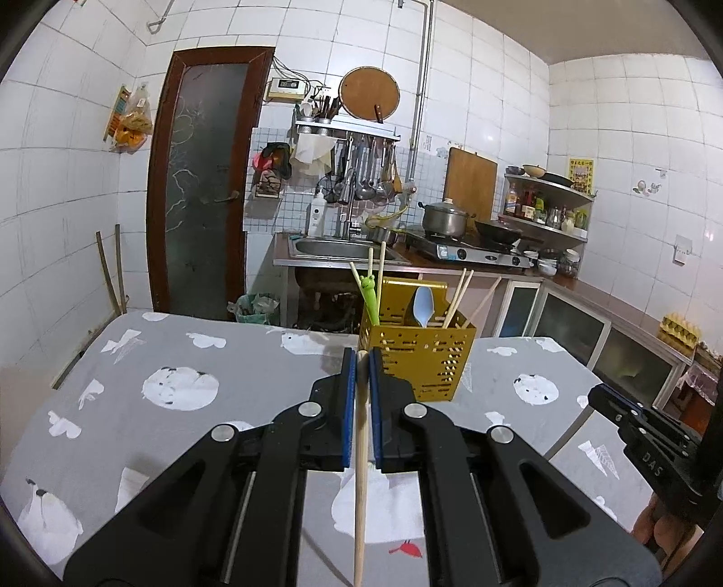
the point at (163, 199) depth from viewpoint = 1.3 m
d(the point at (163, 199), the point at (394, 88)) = 1.5 m
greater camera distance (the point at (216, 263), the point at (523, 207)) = the point at (523, 207)
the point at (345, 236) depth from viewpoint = 1.6 m
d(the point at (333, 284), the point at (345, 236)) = 0.5 m
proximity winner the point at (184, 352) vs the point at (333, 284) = the point at (184, 352)
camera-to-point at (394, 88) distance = 1.4 m
